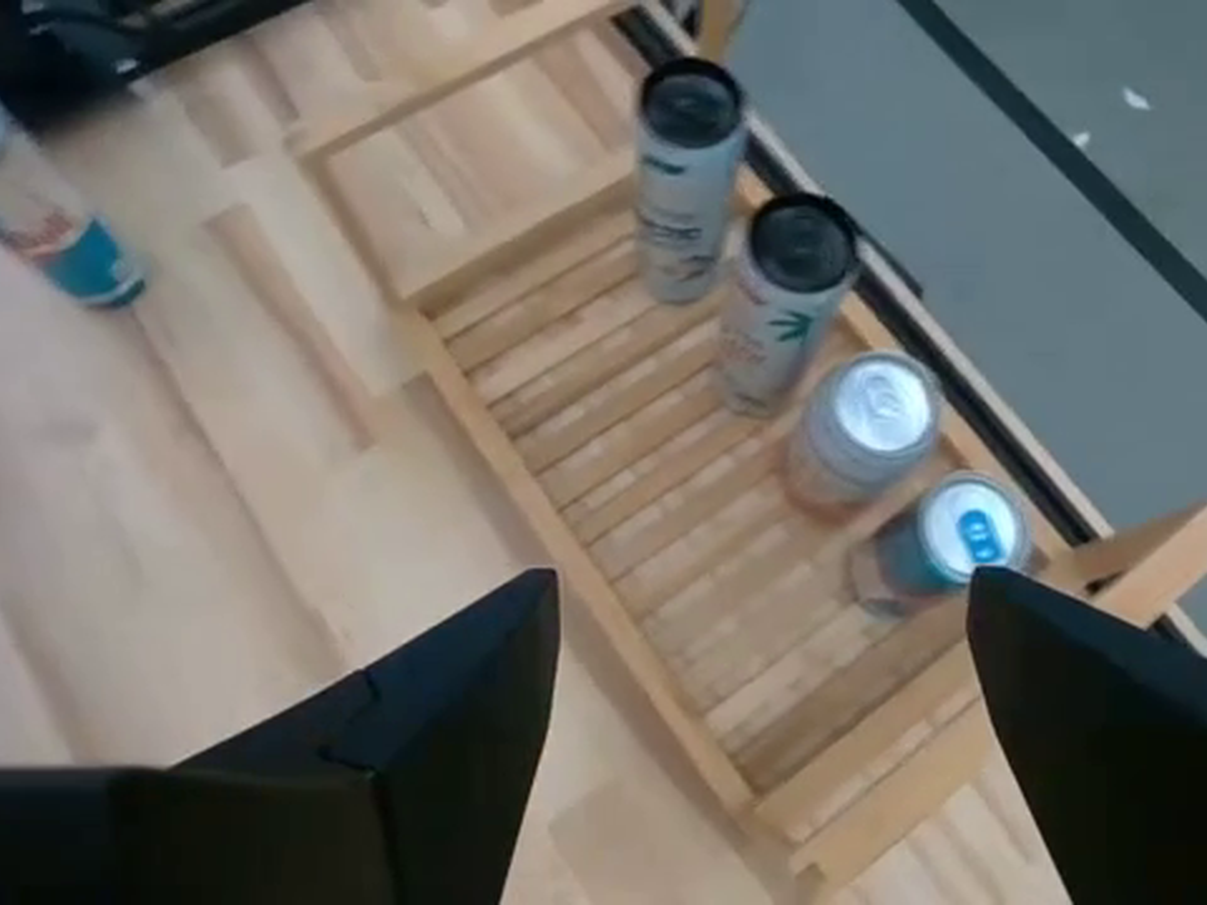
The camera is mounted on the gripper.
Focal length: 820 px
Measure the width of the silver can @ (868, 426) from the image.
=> around 0.060 meters
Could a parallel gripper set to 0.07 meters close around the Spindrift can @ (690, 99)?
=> yes
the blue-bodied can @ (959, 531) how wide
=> around 0.044 meters
